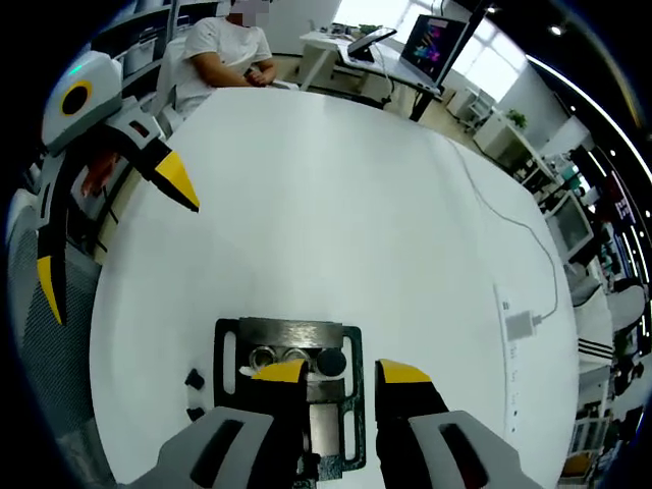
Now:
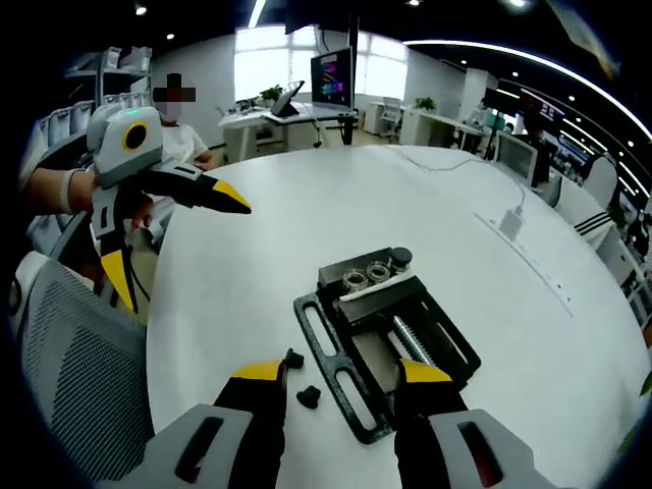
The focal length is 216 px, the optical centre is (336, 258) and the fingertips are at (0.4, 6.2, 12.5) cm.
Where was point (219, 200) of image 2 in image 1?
[163, 183]
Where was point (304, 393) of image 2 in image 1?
[191, 410]
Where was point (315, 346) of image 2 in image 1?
[217, 377]
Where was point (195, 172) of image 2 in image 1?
[148, 134]
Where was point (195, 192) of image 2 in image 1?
[142, 161]
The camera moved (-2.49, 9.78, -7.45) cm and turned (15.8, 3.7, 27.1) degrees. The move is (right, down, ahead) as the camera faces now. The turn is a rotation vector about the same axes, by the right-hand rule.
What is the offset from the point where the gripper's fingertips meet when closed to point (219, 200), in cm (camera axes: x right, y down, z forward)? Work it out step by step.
Match in image 1: (163, 183)
Lens distortion: too large to triangulate
Depth: about 18.9 cm
Right of the camera: about -11.7 cm
Down from the camera: about -5.8 cm
Offset = (right, down, depth) - fingertips = (-11.7, -5.8, 18.9) - (0.4, 6.2, 12.5) = (-12.1, -12.0, 6.4) cm
Would closing now pinch that exact spot? no
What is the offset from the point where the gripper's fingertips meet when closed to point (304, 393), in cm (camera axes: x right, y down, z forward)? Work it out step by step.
Match in image 1: (191, 410)
Lens distortion: too large to triangulate
Depth: about 14.0 cm
Right of the camera: about -2.4 cm
Down from the camera: about 10.3 cm
Offset = (right, down, depth) - fingertips = (-2.4, 10.3, 14.0) - (0.4, 6.2, 12.5) = (-2.8, 4.1, 1.5) cm
Would closing now pinch that exact spot? no
